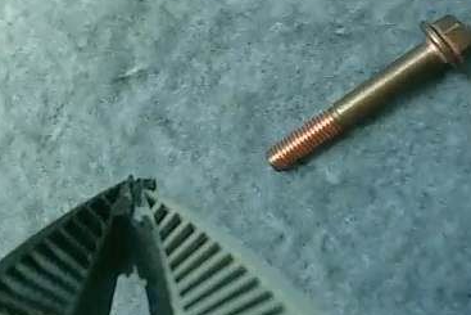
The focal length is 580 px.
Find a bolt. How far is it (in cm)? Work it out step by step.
Pixel: (372, 93)
Edges: (269, 149), (470, 27)
Size in pixels = √((470 - 269)² + (149 - 27)²) = 235 px
Actual size ≈ 7.5 cm
Distance from the camera = focal length · actual size / size in pixels = 580 · 7.5 / 235 = 18.5 cm
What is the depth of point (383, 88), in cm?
19.1
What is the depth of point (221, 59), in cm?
21.7
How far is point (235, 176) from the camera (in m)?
0.216
